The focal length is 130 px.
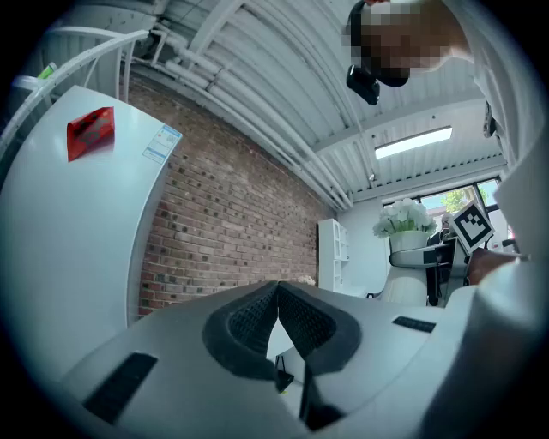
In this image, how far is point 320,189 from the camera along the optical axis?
2272mm

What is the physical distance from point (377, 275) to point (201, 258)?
3.065 m

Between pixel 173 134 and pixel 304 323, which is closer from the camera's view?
pixel 304 323

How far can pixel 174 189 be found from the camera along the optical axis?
76.4 centimetres

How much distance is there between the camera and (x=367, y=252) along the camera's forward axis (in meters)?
2.413

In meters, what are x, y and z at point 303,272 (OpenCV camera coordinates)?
(0.383, 0.747, 1.689)

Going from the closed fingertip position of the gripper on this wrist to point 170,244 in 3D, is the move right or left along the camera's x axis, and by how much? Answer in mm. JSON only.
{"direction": "left", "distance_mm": 691}

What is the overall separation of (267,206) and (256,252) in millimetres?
511

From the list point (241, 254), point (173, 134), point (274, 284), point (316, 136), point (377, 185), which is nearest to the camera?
point (274, 284)

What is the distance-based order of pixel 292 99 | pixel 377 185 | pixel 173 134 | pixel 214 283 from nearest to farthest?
pixel 173 134, pixel 214 283, pixel 292 99, pixel 377 185

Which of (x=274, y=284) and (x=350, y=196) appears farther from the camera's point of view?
(x=350, y=196)

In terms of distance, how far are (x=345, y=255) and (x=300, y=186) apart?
5.035ft

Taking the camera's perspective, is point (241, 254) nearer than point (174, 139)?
No

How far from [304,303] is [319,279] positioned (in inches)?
79.96

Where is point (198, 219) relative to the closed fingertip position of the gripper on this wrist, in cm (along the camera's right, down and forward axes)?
(-57.0, -4.7, 75.7)

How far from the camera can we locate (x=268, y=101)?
1232 millimetres

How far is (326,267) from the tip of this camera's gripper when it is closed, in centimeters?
197.7

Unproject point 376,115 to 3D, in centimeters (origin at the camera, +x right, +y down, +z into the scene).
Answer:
(131.2, -134.5, 115.9)

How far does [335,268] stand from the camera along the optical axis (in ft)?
5.835

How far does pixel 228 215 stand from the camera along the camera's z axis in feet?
3.465

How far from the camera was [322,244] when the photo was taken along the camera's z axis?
197.0 centimetres

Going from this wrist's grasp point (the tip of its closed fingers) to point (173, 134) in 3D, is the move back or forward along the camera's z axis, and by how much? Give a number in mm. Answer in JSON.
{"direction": "forward", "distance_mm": 197}

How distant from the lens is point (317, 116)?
137.8cm

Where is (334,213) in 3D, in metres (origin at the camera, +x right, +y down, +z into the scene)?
(1.474, -0.130, 3.091)

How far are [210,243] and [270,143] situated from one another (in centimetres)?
126.6

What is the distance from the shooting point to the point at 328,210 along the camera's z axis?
9.267ft

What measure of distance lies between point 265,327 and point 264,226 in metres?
1.255
